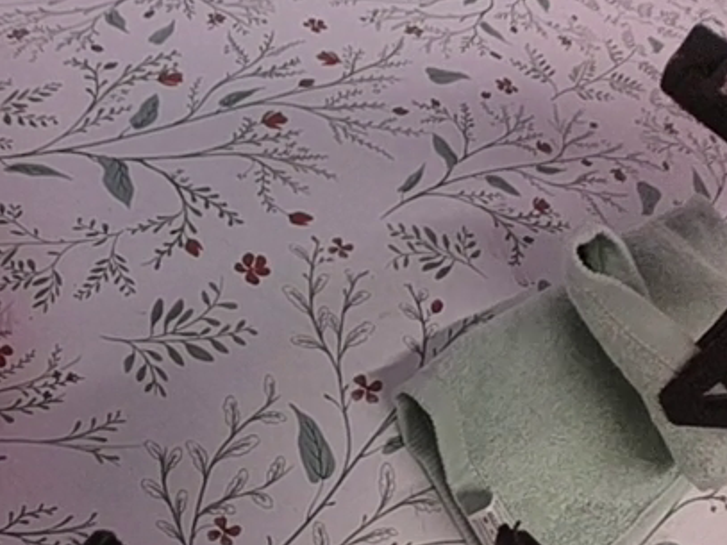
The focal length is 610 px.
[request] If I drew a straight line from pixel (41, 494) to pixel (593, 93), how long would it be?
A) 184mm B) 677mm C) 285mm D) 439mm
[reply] D)
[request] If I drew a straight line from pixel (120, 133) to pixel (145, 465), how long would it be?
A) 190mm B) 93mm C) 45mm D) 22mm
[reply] A)
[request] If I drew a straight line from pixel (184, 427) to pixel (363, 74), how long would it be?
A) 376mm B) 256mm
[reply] B)
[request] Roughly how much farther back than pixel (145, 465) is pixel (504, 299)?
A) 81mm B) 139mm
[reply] A)
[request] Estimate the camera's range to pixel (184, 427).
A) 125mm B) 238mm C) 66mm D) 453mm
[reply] B)
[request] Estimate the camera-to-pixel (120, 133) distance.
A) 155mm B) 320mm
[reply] B)
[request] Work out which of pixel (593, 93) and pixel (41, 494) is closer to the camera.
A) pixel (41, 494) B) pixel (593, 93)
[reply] A)
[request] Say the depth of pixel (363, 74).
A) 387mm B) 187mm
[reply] A)
